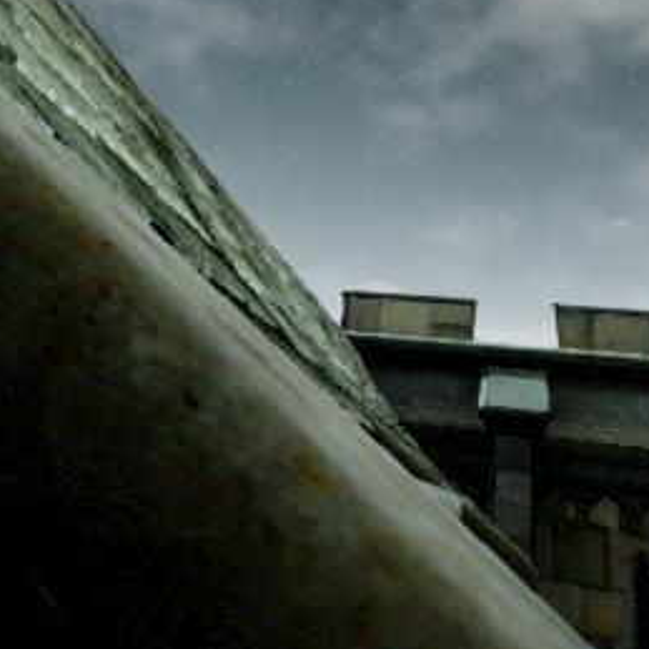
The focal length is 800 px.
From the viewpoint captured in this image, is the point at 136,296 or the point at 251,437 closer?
the point at 251,437

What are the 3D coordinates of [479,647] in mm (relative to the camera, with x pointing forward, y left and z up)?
(373, -64, -132)

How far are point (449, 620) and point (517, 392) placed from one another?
9.45 metres

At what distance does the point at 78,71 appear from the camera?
2525mm

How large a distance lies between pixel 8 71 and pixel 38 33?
0.82m

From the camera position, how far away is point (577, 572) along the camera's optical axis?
9.66 metres

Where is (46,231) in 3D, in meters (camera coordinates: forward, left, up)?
(0.44, 0.16, 0.05)

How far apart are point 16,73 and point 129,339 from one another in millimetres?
1369

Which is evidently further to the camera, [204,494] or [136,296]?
[136,296]

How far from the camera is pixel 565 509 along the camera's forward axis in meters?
9.79

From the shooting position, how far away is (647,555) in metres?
9.54

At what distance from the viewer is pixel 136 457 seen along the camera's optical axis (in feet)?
1.30

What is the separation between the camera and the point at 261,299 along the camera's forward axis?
353cm

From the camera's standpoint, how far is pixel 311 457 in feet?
1.35

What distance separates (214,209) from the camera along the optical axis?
4.06 meters

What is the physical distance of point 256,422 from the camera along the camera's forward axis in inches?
16.0

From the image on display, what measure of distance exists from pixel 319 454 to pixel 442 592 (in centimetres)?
8

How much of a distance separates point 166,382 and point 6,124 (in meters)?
0.30

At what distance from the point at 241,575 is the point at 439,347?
9.86 m

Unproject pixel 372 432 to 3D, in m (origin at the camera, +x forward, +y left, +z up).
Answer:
(3.84, -0.20, -0.46)
